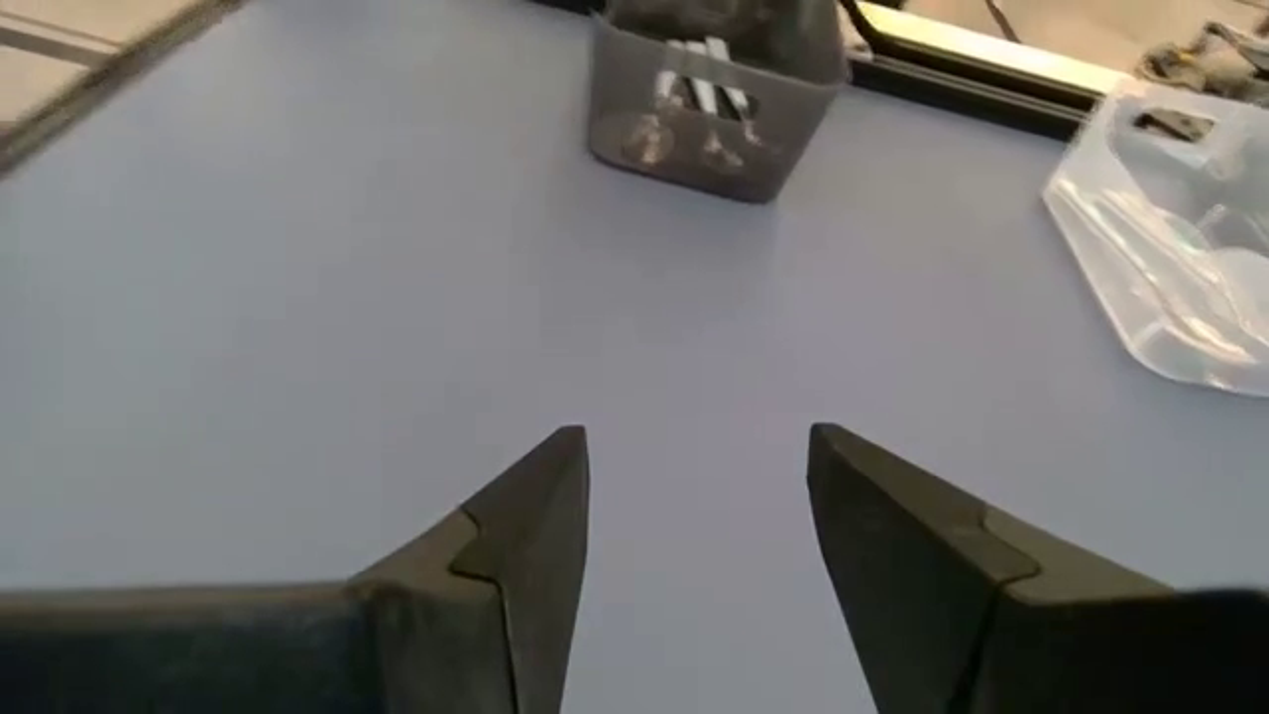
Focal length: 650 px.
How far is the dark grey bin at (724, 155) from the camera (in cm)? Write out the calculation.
Real size ~ 12.7 cm
Edge pixels: (589, 101), (831, 101)
Size in pixels = 831 - 589 = 242 px
Distance = focal length * real size / size in pixels = 650 * 12.7 / 242 = 34.1 cm
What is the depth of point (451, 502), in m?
0.239
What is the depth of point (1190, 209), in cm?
46.9
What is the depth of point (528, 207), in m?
0.349
